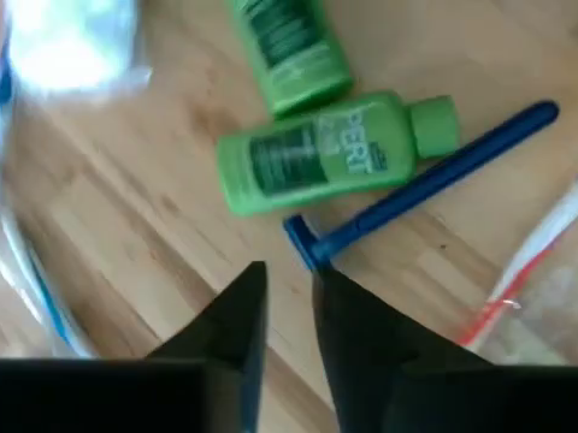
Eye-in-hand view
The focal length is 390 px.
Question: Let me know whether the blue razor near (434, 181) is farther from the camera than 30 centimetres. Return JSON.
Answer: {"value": false}

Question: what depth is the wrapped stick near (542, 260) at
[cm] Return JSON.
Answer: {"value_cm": 16.6}

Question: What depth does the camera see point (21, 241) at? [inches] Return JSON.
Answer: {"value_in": 9.3}

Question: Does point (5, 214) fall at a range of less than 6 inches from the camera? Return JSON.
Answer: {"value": false}

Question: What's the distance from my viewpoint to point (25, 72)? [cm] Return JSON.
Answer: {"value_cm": 20.5}

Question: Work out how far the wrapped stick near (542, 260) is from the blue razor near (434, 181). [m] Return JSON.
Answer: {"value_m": 0.053}

